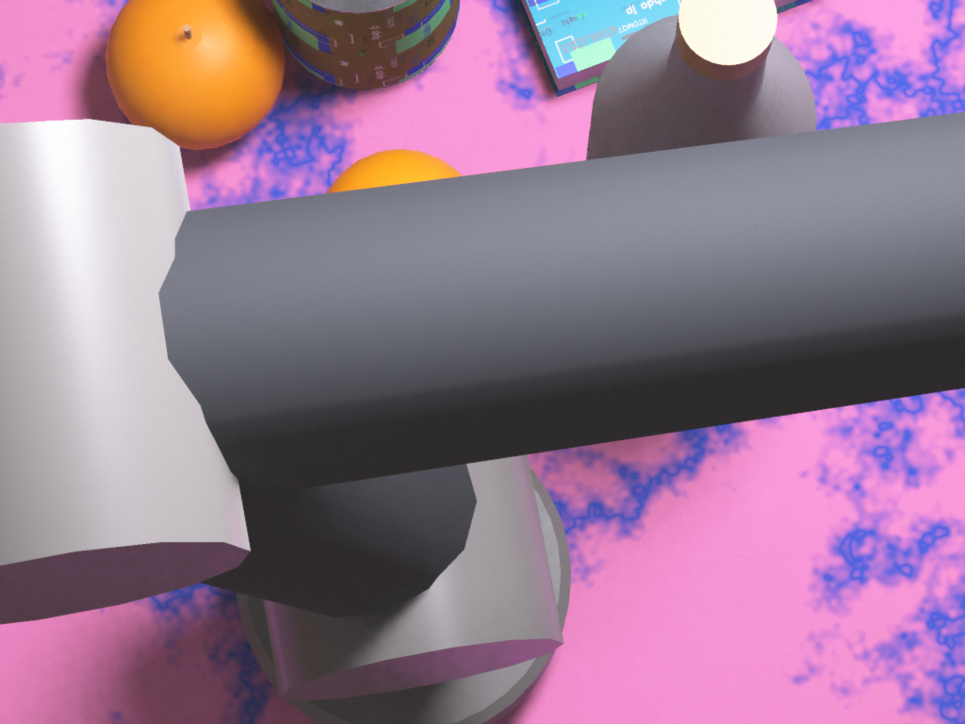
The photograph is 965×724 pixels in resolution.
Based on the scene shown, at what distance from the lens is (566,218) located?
0.86 m

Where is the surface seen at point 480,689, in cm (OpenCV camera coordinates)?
(-0.1, 12.1, 128.0)

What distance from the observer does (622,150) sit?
1151mm

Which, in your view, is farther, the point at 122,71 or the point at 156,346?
the point at 122,71

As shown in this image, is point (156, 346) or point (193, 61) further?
point (193, 61)

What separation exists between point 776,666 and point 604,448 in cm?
10.7

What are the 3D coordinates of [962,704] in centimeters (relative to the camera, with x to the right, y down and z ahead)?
(18.2, 13.0, 131.4)

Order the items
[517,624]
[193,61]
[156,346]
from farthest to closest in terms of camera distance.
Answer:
[193,61], [517,624], [156,346]

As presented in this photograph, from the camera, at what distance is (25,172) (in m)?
0.81

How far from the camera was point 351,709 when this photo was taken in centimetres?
127.9

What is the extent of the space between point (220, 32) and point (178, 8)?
1.9 centimetres

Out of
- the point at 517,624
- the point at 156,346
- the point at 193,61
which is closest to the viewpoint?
the point at 156,346

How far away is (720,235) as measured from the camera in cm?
86.5

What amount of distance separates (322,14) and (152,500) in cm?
49.0

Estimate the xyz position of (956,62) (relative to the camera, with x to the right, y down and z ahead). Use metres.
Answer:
(0.187, -0.118, 1.365)

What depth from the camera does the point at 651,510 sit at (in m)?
1.33

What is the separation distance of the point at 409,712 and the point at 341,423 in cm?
45.2

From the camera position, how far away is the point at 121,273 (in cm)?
81.8

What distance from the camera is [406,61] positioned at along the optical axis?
1.33m

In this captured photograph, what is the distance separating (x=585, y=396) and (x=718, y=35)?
0.23 metres

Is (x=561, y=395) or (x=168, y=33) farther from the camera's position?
(x=168, y=33)

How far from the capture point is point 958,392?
1.34 metres

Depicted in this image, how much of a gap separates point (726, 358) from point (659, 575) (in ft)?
1.52
